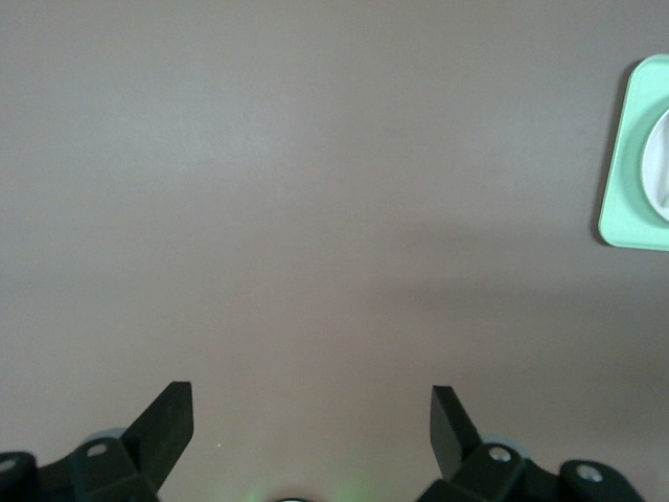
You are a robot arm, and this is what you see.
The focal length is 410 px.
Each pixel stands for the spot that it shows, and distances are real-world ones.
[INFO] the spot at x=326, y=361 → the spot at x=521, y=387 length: 12 in
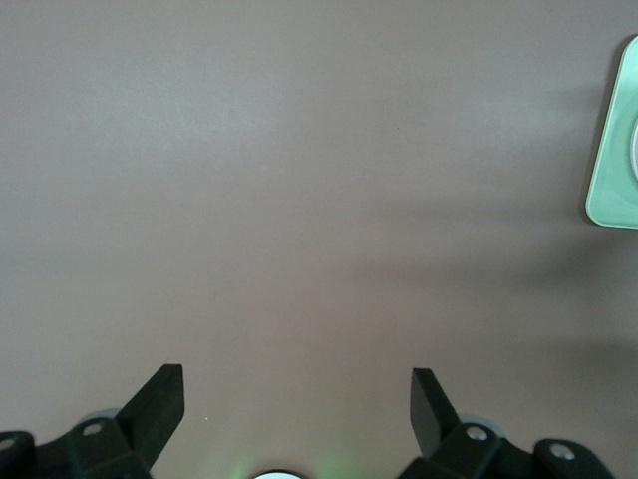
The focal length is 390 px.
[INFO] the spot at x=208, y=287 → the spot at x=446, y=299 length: 15 in
